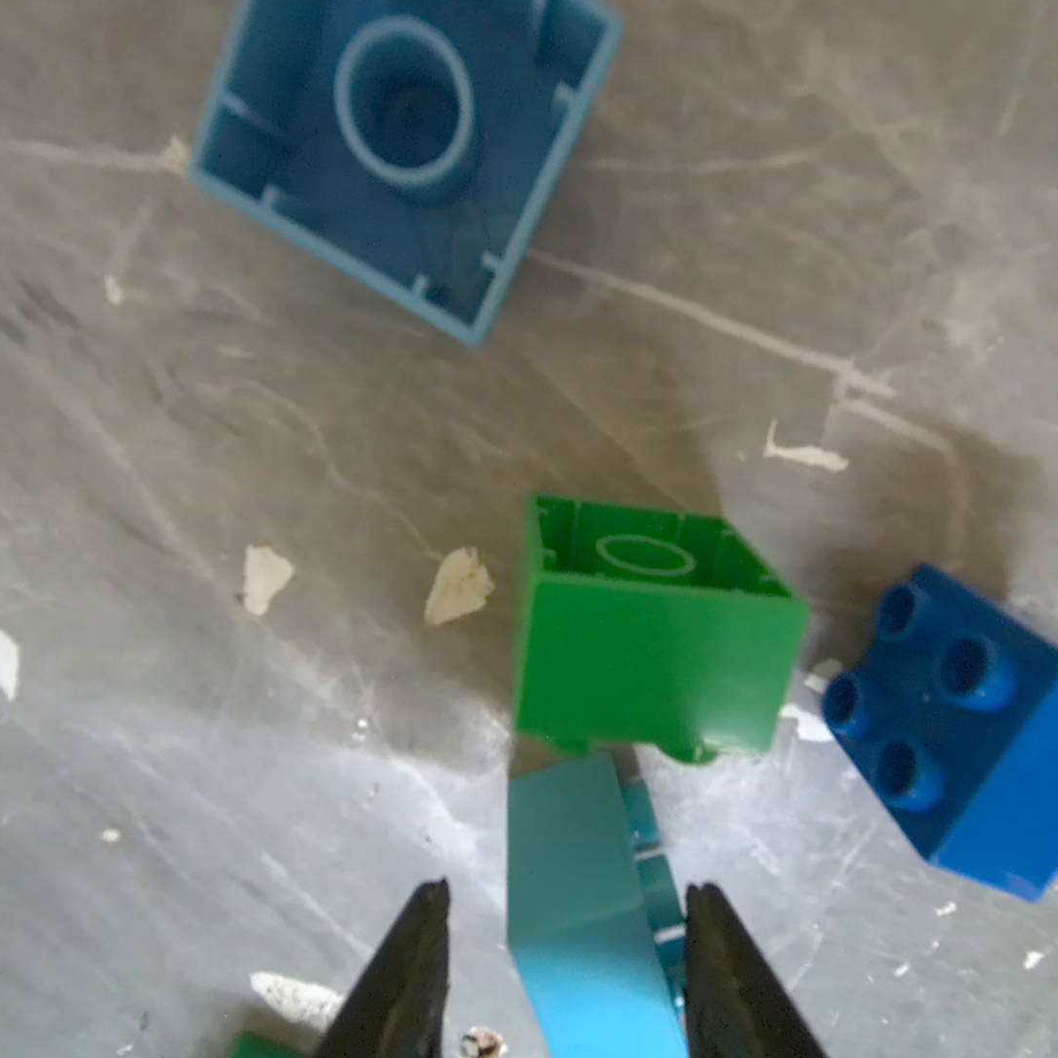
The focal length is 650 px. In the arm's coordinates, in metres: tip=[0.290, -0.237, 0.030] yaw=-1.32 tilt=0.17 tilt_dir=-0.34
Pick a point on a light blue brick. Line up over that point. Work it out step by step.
Light blue brick: at (589, 937)
Going straight down, the gripper lands at: (557, 921)
Offset right in the image ≈ 0.004 m
Offset up in the image ≈ 0.006 m (as if seen from straight overhead; perspective puts the point's pixel below the landing spot)
Image right, in the arm's axes = (cos(yaw), sin(yaw)) = (cos(-1.32), sin(-1.32)) = (0.248, -0.969)
Image up, in the arm's axes = (-sin(yaw), cos(yaw)) = (0.969, 0.248)
Move = offset right × image right + offset up × image up = 0.004 × (0.248, -0.969) + 0.006 × (0.969, 0.248) = (0.007, -0.002) m
Goal = tip + move = (0.290, -0.237) + (0.007, -0.002) = (0.297, -0.239) m
Distance to move = √(0.007² + (-0.002)²) = 0.007 m
Lined up before the move (within 0.02 m)? 0.007 < 0.02, so yes
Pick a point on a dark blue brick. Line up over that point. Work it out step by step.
Dark blue brick: at (991, 724)
Going straight down, the gripper lands at: (557, 921)
Offset right in the image ≈ 0.057 m
Offset up in the image ≈ 0.032 m
Image right, in the arm's axes = (cos(yaw), sin(yaw)) = (cos(-1.32), sin(-1.32)) = (0.248, -0.969)
Image up, in the arm's axes = (-sin(yaw), cos(yaw)) = (0.969, 0.248)
Move = offset right × image right + offset up × image up = 0.057 × (0.248, -0.969) + 0.032 × (0.969, 0.248) = (0.045, -0.047) m
Goal = tip + move = (0.290, -0.237) + (0.045, -0.047) = (0.335, -0.284) m
Distance to move = √(0.045² + (-0.047)²) = 0.065 m
Lined up before the move (within 0.02 m)? 0.065 ≥ 0.02, so no
